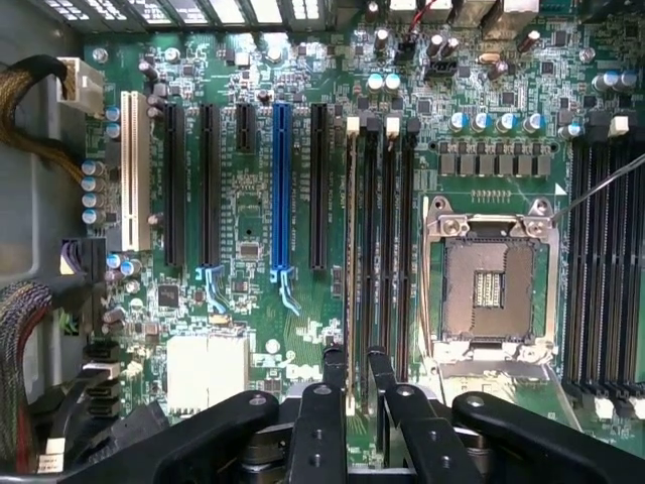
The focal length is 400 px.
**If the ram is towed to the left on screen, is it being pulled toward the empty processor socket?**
no

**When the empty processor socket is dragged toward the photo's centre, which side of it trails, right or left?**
right

